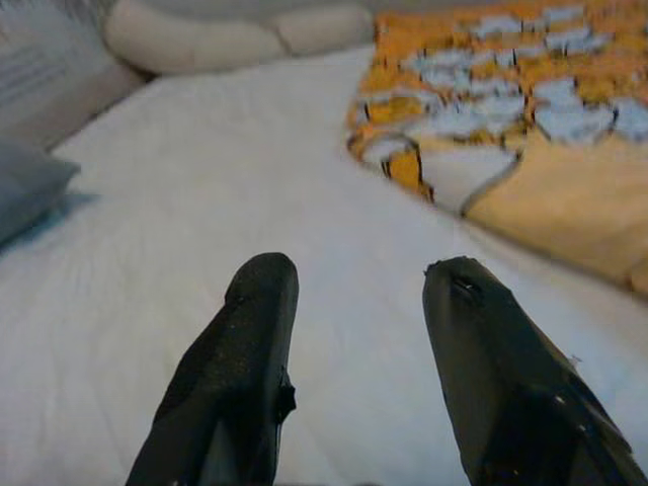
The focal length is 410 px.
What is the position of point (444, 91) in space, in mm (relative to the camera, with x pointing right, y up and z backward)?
(204, 263, -708)

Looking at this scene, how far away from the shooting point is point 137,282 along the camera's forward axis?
0.443 m

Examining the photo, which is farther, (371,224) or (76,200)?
(76,200)

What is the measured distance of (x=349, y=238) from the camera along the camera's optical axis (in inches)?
17.33

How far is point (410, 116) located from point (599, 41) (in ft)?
1.530

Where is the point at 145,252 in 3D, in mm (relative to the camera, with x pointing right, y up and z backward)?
(-215, -10, -486)

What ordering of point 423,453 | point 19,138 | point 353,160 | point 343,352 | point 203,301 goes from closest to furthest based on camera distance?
point 423,453
point 343,352
point 203,301
point 353,160
point 19,138

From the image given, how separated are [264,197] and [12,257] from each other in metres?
0.324

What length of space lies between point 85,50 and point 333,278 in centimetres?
96.0

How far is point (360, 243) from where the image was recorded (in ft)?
1.411

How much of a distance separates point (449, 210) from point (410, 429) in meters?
0.239

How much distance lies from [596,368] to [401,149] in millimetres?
334

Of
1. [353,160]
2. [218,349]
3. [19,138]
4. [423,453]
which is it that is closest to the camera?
[218,349]

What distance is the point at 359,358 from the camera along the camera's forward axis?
320 mm

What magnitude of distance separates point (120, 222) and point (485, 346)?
57.3 cm

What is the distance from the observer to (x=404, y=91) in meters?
0.744

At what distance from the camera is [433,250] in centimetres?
40.0

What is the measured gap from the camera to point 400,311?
348 millimetres

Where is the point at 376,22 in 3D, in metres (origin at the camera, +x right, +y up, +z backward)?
(0.139, 0.622, -1.149)

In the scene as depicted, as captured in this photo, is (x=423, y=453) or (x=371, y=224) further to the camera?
(x=371, y=224)

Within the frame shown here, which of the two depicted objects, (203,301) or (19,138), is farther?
(19,138)

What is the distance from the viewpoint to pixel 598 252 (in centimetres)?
32.0

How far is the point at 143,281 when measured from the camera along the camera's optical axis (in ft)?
1.453
